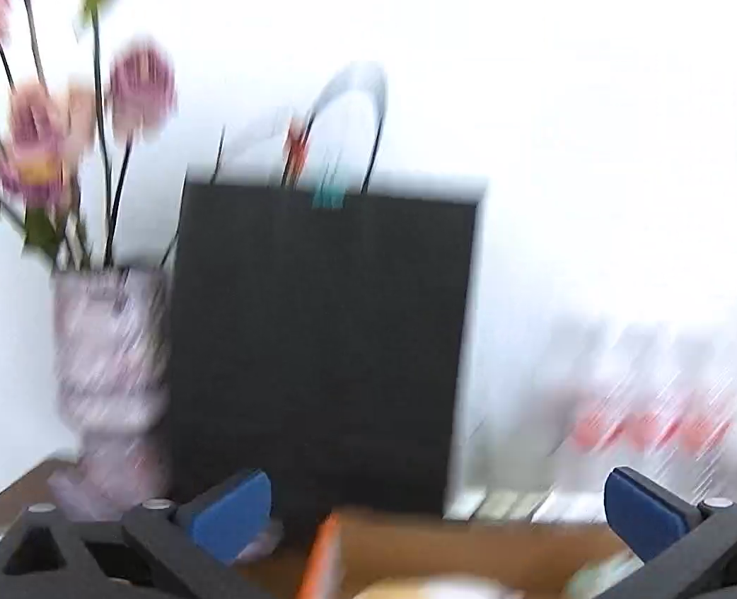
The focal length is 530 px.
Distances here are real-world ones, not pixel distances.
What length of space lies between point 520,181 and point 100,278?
408mm

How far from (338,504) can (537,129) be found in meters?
0.41

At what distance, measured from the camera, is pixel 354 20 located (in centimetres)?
49.4

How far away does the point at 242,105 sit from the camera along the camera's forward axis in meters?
0.52

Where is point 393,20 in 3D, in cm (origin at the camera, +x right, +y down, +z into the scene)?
(1.8, -28.7, 49.1)

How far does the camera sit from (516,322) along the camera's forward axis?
521 mm

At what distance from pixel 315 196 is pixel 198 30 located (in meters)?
0.27

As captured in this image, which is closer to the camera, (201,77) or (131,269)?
(131,269)

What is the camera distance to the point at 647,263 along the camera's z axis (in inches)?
19.57

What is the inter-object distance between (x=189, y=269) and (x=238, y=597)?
404 mm

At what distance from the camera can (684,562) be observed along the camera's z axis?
6.4 cm

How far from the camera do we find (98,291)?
433 millimetres

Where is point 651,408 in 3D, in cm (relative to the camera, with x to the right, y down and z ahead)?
(28.5, 10.8, 47.2)

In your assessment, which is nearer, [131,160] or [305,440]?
[305,440]

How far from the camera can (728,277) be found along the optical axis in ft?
1.60

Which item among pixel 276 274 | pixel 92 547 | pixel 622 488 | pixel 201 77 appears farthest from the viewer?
pixel 201 77

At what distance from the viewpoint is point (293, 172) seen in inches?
18.96

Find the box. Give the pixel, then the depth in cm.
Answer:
(462, 541), 38.5 cm
